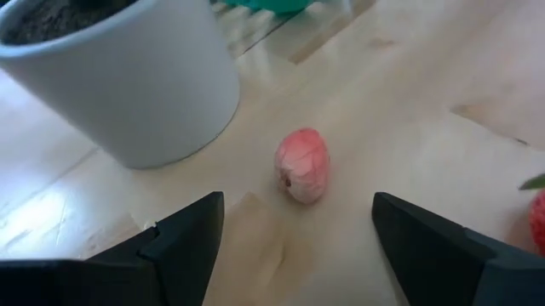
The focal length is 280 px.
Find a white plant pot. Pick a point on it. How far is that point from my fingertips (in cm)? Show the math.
Where the fingertips would meet: at (300, 204), depth ≈ 11.0 cm
White plant pot: at (134, 76), depth ≈ 11.1 cm
Forward = object depth - fingertip depth = 11.1 - 11.0 = 0.1 cm
Right of the fingertips ≈ -6.7 cm
Down from the fingertips ≈ -5.1 cm
Total distance = sqrt(forward^2 + right^2 + down^2) = sqrt(0.1^2 + (-6.7)^2 + (-5.1)^2) = 8.4 cm
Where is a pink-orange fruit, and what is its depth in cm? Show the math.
Position in the image: (301, 156)
Opposite edges: (301, 129), (301, 201)
Size in the image = 201 - 129 = 72 px
True size ≈ 3.1 cm
Distance = focal length * true size / size in the image = 280 * 3.1 / 72 = 12.1 cm
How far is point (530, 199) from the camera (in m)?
0.106
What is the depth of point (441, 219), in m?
0.079
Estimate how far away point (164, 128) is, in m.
0.134
